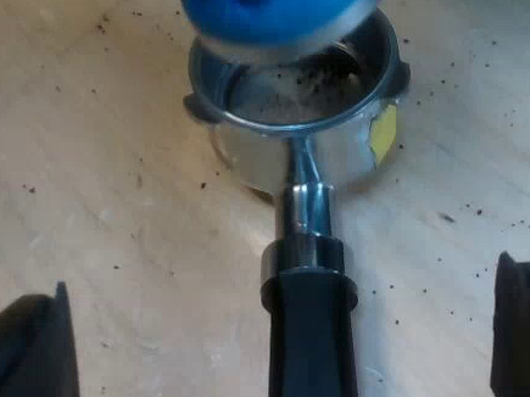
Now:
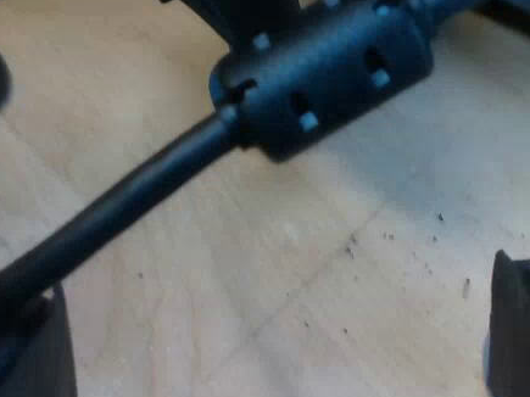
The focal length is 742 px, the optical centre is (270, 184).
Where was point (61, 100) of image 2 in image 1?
out of view
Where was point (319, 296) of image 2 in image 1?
[71, 66]
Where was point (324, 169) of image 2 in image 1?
out of view
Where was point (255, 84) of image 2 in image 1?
moved
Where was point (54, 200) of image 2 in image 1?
out of view
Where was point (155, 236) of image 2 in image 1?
out of view
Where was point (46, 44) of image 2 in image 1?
out of view
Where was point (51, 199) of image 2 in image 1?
out of view
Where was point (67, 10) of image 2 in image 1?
out of view
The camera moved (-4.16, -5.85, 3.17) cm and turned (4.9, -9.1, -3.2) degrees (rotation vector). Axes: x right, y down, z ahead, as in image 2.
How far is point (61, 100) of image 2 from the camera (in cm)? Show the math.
Same point in image 1: out of view, so can't triangulate
Depth by eye ≈ 32.1 cm
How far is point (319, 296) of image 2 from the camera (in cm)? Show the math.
Same point in image 1: (71, 66)
Lens distortion: small
With the camera's turn undone = (71, 66) rotated by (-4.9, 9.1, 3.2) degrees = (199, 126)
Parallax in y = 126 - 296 = -170 px
Pixels from centre = 126 - 184 = -58 px
Depth = (focal length * move down - pixels from centre * move ahead) / parallax = (742 * (-5.85) - (-58) * 3.17) / (-170) = (-4340.7 - (-183.86)) / (-170) = -4156.84 / (-170) = 24.5 cm
